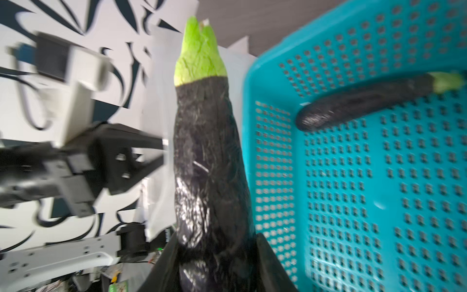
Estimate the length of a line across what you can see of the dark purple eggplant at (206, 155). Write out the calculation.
True size ≈ 3.1 cm
Edge pixels: (173, 157), (241, 153)
Size in the image = √((241 − 173)² + (157 − 153)²) = 68 px
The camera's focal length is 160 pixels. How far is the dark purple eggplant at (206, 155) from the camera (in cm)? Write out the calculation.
Depth = focal length × true size / size in the image = 160 × 3.1 / 68 = 7.3 cm
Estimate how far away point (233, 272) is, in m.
0.063
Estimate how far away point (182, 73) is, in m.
0.077
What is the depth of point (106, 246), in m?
0.405
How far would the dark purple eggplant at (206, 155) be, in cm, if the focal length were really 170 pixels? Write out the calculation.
Depth = focal length × true size / size in the image = 170 × 3.1 / 68 = 7.8 cm
